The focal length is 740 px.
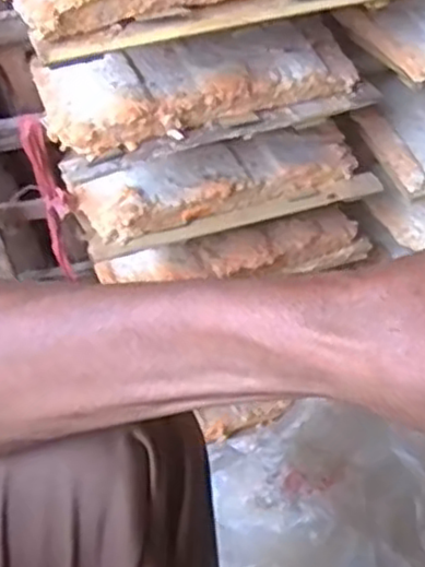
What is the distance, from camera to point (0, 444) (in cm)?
30.8

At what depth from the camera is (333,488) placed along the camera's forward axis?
0.700 m

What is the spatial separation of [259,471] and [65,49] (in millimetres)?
442

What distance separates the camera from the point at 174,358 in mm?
254

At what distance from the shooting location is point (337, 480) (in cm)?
70.8

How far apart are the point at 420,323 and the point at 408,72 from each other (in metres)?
0.360

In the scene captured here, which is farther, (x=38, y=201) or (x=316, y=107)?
(x=38, y=201)

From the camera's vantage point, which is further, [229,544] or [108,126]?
[229,544]

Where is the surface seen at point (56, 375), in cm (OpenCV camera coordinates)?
(-5.7, 3.4, 27.9)

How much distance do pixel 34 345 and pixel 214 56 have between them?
0.301 metres

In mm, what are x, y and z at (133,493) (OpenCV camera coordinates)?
(-35, 95, 337)

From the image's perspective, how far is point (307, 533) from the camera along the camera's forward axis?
2.251 feet

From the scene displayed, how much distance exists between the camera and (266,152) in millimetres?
565

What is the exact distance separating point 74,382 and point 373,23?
391 millimetres

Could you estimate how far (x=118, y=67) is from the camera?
517mm

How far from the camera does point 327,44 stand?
54.3 cm

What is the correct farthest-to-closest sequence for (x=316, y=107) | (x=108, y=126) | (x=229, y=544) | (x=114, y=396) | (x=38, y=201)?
(x=229, y=544)
(x=38, y=201)
(x=316, y=107)
(x=108, y=126)
(x=114, y=396)

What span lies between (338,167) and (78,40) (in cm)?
23.6

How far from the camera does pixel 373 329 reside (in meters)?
0.208

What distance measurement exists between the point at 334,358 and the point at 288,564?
1.736 feet

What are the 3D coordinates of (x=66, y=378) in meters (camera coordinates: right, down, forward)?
(-0.053, 0.035, 0.277)

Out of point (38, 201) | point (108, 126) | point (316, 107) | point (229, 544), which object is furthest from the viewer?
point (229, 544)
